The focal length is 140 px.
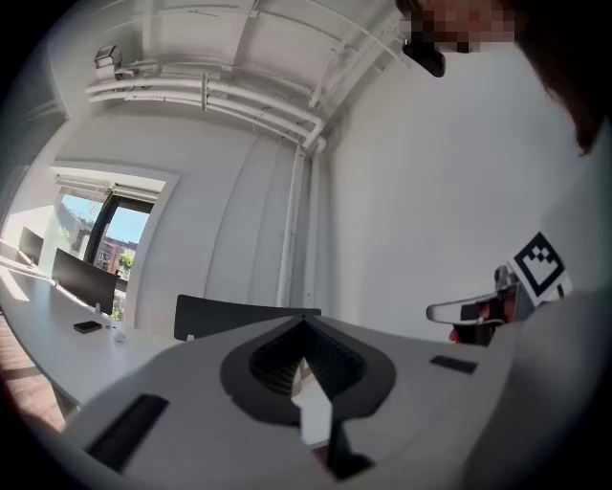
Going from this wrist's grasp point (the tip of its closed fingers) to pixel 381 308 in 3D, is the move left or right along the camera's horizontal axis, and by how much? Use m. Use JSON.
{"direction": "right", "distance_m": 0.449}

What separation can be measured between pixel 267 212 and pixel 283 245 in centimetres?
33.6

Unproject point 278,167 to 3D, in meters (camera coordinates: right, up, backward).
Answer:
(-0.291, 0.799, -1.393)

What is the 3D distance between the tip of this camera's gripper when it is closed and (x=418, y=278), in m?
0.787

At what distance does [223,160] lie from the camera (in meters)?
1.133

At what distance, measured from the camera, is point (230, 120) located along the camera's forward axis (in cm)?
130.2

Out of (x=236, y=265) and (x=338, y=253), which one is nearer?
(x=236, y=265)

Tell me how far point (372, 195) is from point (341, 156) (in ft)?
2.811

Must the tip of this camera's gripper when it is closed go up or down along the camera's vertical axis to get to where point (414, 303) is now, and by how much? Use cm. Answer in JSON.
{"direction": "down", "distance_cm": 25.8}

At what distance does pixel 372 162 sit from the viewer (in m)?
1.095

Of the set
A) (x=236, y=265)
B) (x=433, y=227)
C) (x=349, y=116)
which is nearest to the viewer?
(x=433, y=227)

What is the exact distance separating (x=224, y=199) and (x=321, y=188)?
1.046m

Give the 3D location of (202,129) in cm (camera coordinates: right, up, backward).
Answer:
(-112.3, 123.5, -110.2)

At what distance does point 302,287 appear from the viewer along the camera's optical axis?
1137mm

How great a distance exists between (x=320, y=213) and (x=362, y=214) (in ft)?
1.584

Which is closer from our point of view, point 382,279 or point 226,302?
point 226,302

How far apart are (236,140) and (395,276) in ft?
6.202

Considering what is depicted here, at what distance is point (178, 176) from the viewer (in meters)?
0.887

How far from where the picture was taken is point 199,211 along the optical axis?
0.938 metres

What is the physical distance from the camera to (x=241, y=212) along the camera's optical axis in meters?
1.091

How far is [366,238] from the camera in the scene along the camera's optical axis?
1.024 meters

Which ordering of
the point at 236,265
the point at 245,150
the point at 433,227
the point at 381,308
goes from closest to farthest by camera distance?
the point at 433,227, the point at 381,308, the point at 236,265, the point at 245,150

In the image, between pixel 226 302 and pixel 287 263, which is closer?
pixel 226 302

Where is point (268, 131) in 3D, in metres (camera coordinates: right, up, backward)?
(-0.463, 1.363, -1.454)

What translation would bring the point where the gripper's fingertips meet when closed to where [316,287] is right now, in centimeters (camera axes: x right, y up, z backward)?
(7.3, -31.9, -108.8)

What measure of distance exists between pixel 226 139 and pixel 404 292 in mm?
2019

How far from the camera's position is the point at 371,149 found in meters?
1.121
